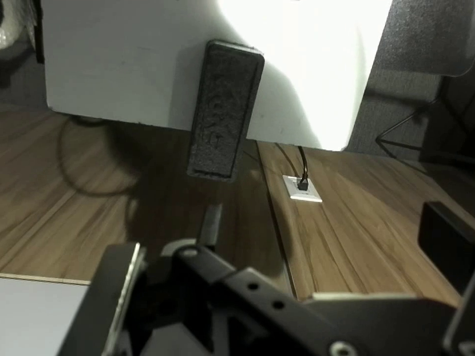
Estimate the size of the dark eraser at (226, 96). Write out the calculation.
Physical size: about 13.2 cm
Opposite edges: (209, 178), (237, 44)
Size in the image = sqrt((237 - 209)^2 + (178 - 44)^2) = 137 px
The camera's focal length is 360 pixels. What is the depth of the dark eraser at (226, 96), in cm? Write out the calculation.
Distance = focal length * physical size / size in the image = 360 * 13.2 / 137 = 34.7 cm
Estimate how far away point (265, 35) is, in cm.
32.9
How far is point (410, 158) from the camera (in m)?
1.538
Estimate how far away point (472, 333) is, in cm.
7.3
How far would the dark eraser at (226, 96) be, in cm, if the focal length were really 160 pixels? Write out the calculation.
Distance = focal length * physical size / size in the image = 160 * 13.2 / 137 = 15.4 cm
